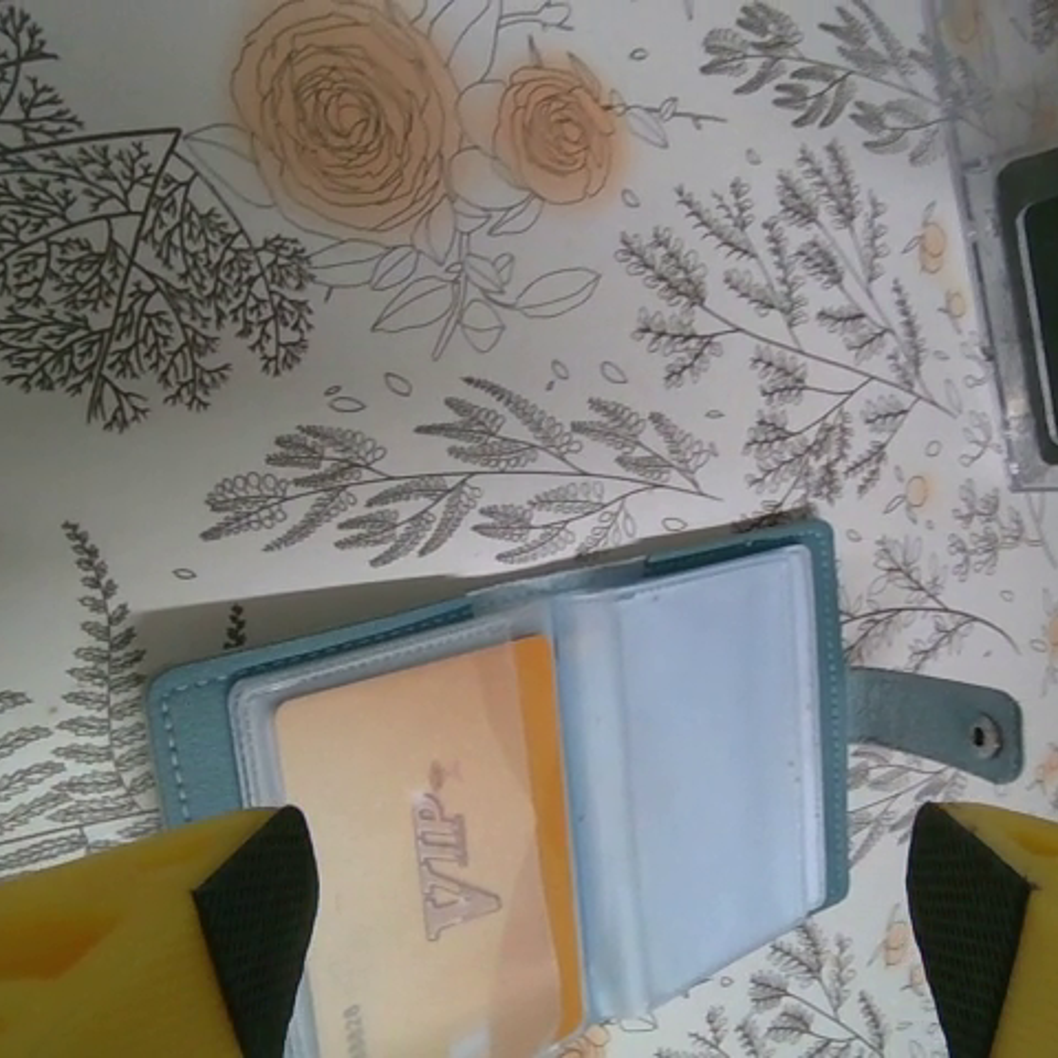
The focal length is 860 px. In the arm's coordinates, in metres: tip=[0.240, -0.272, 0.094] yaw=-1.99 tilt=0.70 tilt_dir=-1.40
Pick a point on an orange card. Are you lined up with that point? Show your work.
Orange card: at (426, 781)
Where the gripper would land if lowered straight down: (388, 709)
Gap right in the image ≈ 0.007 m
Gap up in the image ≈ -0.015 m
Image right, in the arm's axes = (cos(yaw), sin(yaw)) = (cos(-1.99), sin(-1.99)) = (-0.407, -0.913)
Image up, in the arm's axes = (-sin(yaw), cos(yaw)) = (0.913, -0.407)
Move = gap right · image right + gap up · image up = 0.007 · (-0.407, -0.913) + (-0.015) · (0.913, -0.407) = (-0.017, 0.000) m
Target = tip + move = (0.240, -0.272) + (-0.017, 0.000) = (0.223, -0.272) m
Distance to move = √((-0.017)² + 0.000²) = 0.017 m
Lined up (within 0.02 m)? 0.017 < 0.02, so yes
